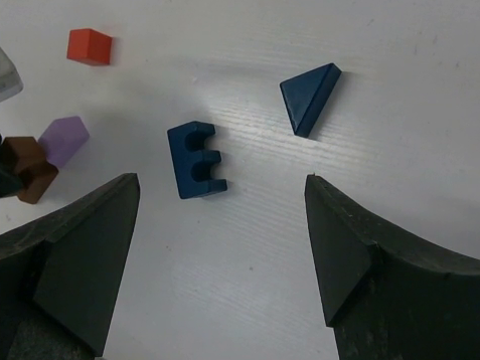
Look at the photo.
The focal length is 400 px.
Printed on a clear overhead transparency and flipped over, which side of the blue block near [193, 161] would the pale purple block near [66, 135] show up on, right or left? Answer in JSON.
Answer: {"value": "right"}
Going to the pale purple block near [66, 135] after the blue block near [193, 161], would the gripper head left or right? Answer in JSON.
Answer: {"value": "left"}
